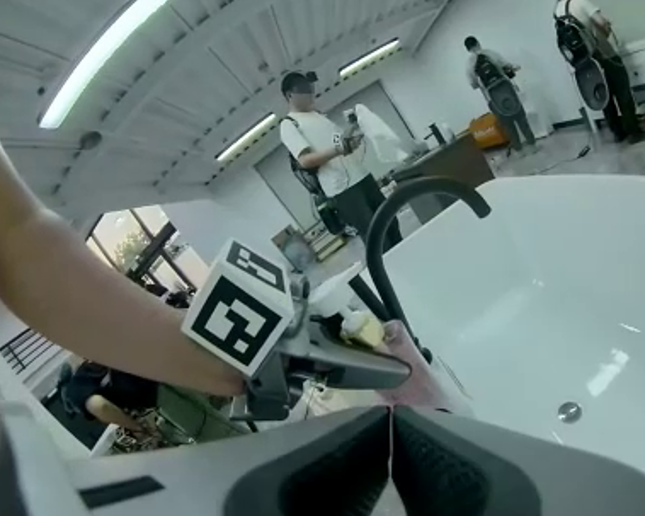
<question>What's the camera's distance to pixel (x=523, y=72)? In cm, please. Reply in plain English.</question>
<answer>Looking through the camera, pixel (x=523, y=72) is about 260.5 cm away.</answer>
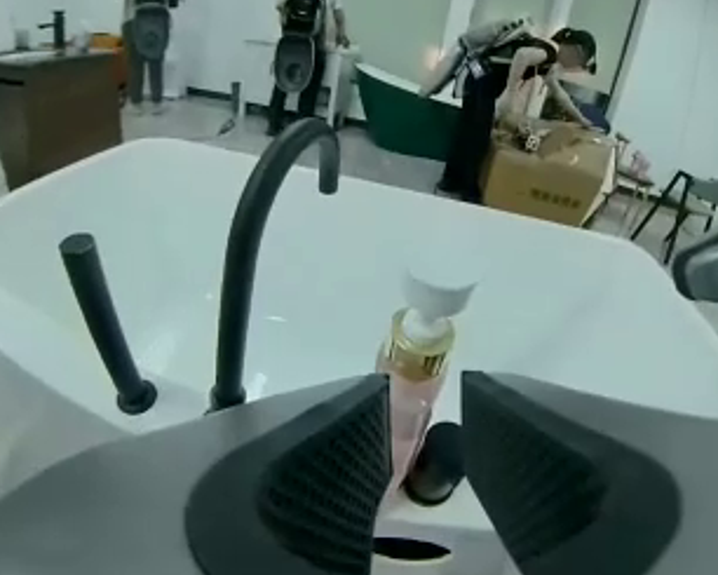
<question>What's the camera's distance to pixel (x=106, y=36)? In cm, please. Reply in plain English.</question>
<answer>Looking through the camera, pixel (x=106, y=36) is about 311.3 cm away.</answer>
